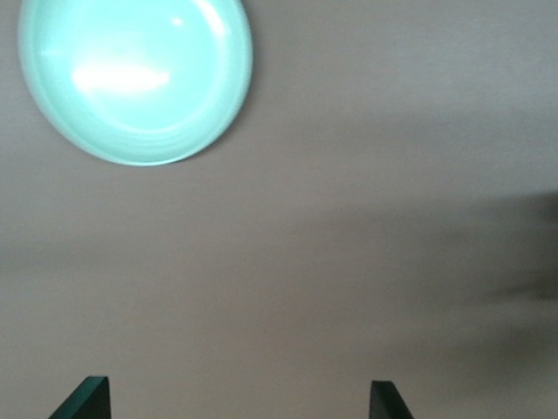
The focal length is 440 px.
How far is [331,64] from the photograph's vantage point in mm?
441

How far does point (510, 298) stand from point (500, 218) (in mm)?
100

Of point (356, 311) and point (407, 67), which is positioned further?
point (356, 311)

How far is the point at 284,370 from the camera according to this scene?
0.514 meters

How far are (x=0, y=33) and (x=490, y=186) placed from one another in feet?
1.674

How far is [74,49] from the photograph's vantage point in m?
0.414

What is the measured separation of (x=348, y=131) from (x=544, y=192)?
230 mm

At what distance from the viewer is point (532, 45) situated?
0.452m

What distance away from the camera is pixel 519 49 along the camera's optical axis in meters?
0.452

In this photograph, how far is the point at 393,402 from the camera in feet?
0.426

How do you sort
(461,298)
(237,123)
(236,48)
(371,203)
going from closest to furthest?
(236,48)
(237,123)
(371,203)
(461,298)

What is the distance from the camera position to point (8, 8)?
0.409 metres

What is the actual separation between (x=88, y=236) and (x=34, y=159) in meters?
0.093

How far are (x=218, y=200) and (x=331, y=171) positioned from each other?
0.121 metres

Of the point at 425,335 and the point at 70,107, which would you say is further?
the point at 425,335

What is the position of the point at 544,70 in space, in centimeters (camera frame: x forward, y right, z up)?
(45.9, 26.8, 14.0)

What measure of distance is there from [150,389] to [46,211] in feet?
0.774

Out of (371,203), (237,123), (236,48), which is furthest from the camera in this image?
(371,203)

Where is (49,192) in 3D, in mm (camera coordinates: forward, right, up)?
(447, -235, 17)

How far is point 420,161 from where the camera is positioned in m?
0.470

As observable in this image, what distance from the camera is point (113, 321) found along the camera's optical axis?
1.587 ft

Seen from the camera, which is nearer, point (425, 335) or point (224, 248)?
point (224, 248)

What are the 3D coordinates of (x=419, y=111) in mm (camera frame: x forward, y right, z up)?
(458, 142, 99)
